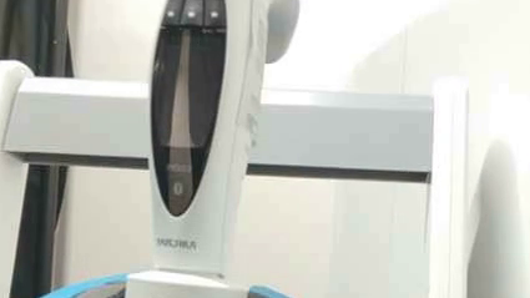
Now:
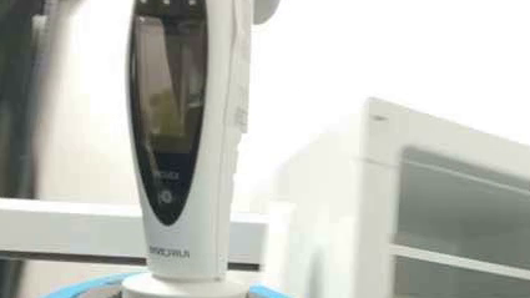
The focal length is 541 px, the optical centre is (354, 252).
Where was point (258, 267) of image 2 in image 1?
[427, 177]
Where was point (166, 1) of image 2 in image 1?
moved
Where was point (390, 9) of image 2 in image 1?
out of view
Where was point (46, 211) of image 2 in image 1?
[112, 95]
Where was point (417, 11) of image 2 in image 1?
out of view
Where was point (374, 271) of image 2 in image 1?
out of view
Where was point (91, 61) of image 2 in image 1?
out of view
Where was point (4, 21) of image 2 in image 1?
out of view
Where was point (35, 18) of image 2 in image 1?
out of view
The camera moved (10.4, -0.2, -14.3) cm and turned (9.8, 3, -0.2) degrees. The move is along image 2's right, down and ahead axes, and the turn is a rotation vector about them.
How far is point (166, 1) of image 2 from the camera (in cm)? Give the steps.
Match in image 1: it moved, so can't triangulate
Depth ≈ 10.1 cm
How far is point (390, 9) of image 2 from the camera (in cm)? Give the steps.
Match in image 1: out of view, so can't triangulate
Depth ≈ 103.4 cm
